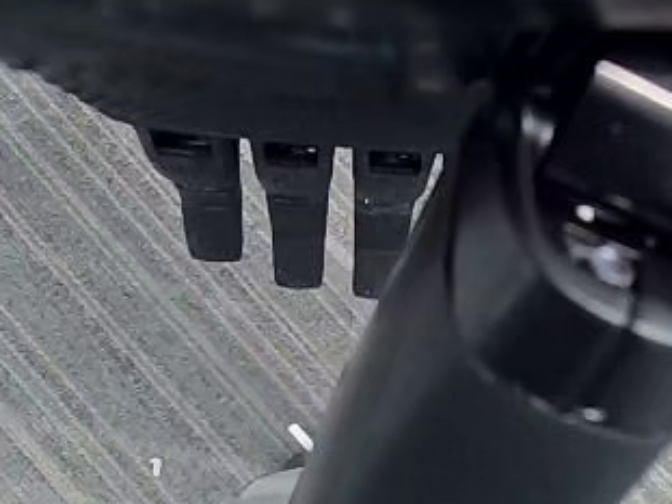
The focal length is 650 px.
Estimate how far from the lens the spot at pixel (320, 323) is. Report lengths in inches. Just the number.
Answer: 25.3
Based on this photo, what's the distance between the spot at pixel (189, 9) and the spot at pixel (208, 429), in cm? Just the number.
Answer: 60.3
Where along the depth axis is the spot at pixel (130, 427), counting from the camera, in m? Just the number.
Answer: 0.618
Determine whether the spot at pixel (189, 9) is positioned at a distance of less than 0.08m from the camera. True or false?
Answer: True
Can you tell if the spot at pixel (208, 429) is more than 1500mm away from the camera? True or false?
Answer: False
